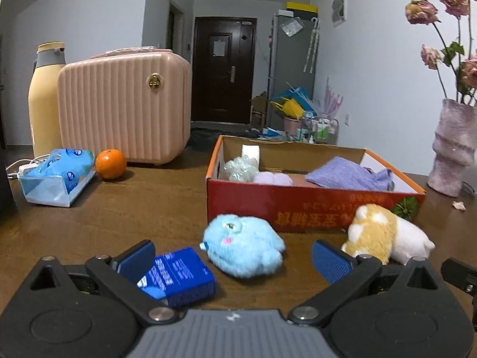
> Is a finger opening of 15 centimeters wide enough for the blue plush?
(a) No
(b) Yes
(b) Yes
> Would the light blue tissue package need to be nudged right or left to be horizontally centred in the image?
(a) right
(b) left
(a) right
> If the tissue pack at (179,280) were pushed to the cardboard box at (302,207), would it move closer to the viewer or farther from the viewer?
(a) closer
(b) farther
(b) farther
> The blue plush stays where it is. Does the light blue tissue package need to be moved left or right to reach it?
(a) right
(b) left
(a) right
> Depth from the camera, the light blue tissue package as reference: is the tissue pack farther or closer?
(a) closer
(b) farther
(a) closer
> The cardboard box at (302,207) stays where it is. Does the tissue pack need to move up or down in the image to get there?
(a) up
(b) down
(a) up
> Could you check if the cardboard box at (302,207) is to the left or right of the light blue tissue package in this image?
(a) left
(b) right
(b) right
